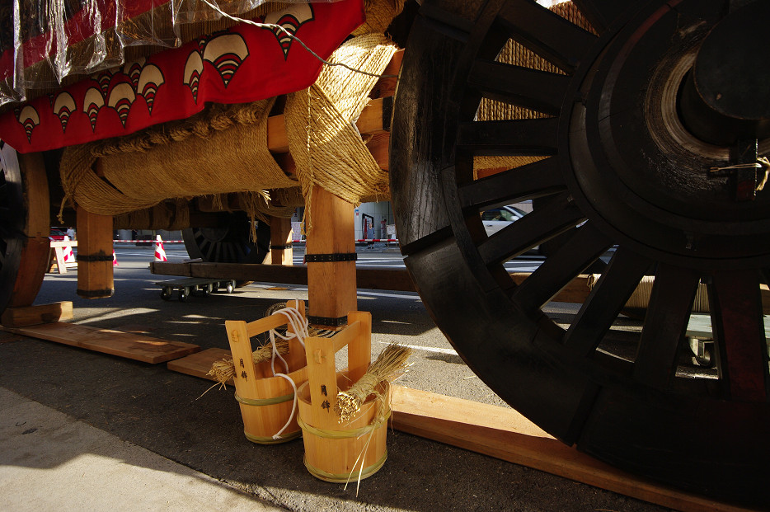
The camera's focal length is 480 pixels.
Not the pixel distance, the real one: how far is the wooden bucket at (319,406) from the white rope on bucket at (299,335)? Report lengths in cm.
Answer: 31 centimeters
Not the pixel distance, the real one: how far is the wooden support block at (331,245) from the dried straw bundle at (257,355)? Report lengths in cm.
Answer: 45 centimeters
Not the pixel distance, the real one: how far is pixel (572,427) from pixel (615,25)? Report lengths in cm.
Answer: 85 centimeters
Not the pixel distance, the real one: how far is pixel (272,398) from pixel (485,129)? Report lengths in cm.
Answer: 91 centimeters
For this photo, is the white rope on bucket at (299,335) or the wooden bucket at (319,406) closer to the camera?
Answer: The wooden bucket
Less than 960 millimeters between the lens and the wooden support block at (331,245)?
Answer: No
